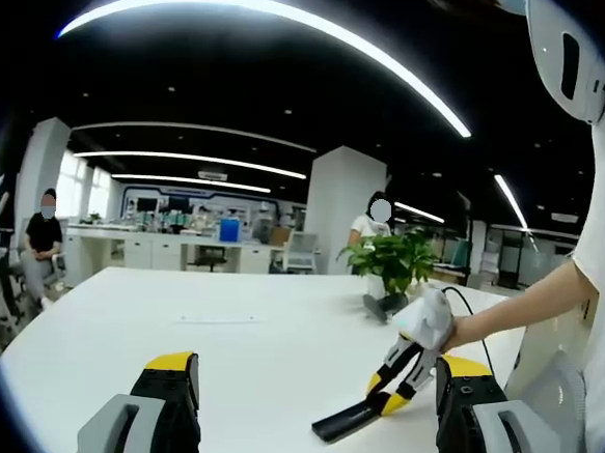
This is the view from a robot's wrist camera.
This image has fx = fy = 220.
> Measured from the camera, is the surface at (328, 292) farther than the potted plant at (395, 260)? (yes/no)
yes
